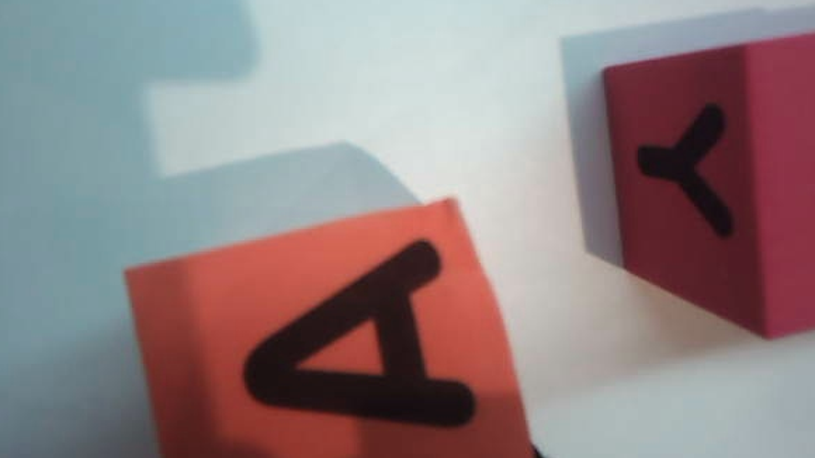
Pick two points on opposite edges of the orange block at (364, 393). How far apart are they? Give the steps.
True span ≈ 4.8 cm
Endpoints: (159, 434), (511, 364)
Apparent span = √((511 - 159)² + (434 - 364)²) = 359 px
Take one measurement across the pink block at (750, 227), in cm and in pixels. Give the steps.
True span ≈ 4.9 cm
Endpoints: (730, 46), (763, 335)
Apparent span = √((763 - 730)² + (335 - 46)²) = 291 px
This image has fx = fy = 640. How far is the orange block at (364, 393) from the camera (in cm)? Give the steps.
Depth = focal length × true span / apparent span = 640 × 4.8 / 359 = 8.6 cm
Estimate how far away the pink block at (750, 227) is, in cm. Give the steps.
Depth = focal length × true span / apparent span = 640 × 4.9 / 291 = 10.8 cm
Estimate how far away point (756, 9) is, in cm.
15.2
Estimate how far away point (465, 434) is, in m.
0.088
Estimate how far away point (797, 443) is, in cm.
16.9
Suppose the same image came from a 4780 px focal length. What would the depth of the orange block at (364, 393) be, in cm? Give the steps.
Depth = focal length × true span / apparent span = 4780 × 4.8 / 359 = 63.9 cm
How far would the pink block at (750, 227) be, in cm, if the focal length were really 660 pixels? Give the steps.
Depth = focal length × true span / apparent span = 660 × 4.9 / 291 = 11.1 cm
